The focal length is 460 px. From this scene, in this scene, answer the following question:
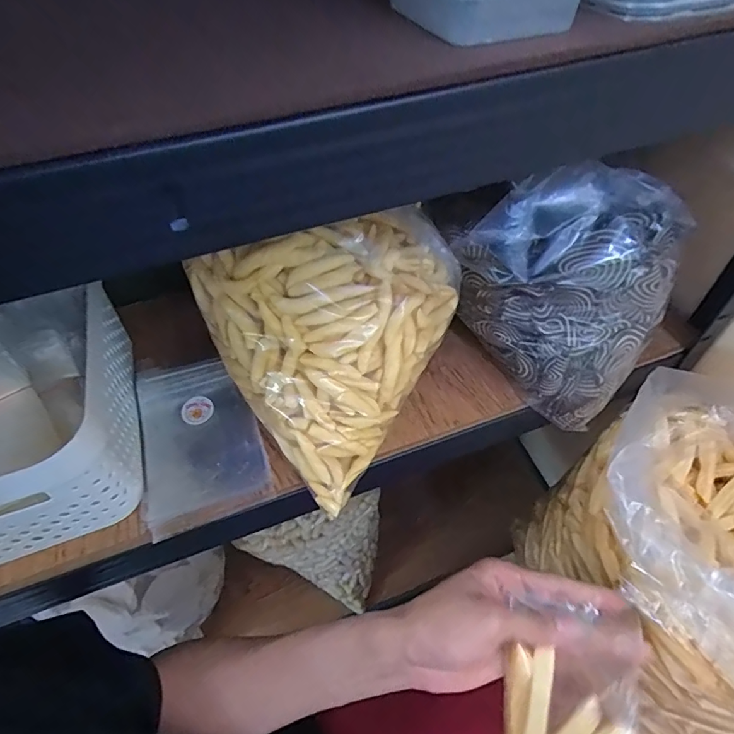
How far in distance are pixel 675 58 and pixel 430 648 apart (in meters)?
0.454

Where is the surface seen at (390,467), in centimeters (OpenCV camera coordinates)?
(2.2, 9.3, 42.7)

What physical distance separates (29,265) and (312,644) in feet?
1.021

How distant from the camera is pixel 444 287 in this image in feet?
1.225

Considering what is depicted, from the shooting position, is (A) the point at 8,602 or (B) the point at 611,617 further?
(A) the point at 8,602

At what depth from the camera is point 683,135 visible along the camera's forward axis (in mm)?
382

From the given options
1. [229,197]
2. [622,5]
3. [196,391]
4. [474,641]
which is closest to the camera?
[229,197]

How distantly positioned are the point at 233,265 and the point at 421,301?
142mm

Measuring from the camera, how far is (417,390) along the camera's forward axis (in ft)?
1.493

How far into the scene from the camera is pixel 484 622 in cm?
30.3

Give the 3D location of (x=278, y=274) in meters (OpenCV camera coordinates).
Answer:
(-0.064, -0.067, 0.335)

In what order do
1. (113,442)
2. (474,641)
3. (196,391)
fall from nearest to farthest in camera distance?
(474,641) → (113,442) → (196,391)

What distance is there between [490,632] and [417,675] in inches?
2.65

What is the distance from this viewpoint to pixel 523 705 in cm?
31.8

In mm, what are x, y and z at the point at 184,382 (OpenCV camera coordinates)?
(-181, 15, 458)

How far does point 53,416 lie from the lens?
368 millimetres

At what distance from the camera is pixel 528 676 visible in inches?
12.53

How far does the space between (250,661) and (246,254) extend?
1.019 ft

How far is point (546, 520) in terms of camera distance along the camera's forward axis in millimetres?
545

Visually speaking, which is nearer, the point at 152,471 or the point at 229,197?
the point at 229,197

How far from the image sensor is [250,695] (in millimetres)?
351

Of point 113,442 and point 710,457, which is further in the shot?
point 710,457

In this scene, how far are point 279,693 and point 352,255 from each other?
0.335m
